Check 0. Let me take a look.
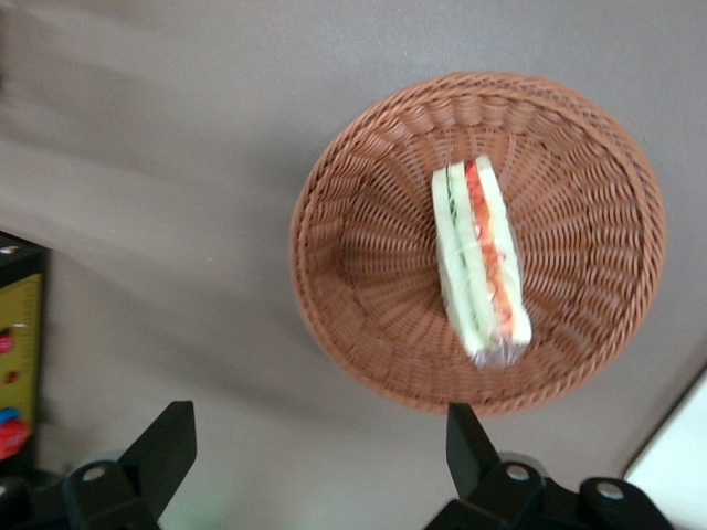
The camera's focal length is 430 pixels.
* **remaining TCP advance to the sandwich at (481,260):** 0.15 m.
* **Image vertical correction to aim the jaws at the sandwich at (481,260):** Up.
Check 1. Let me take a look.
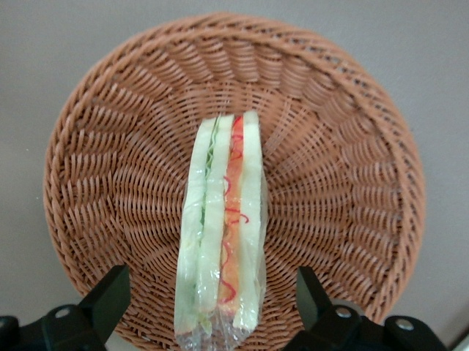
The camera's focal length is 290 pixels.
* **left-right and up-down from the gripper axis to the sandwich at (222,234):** 0.00 m to the right, 0.02 m up.
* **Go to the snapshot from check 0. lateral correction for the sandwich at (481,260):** 0.10 m to the right.
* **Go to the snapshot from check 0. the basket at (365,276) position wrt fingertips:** 0.02 m to the right, 0.01 m up, 0.25 m forward.
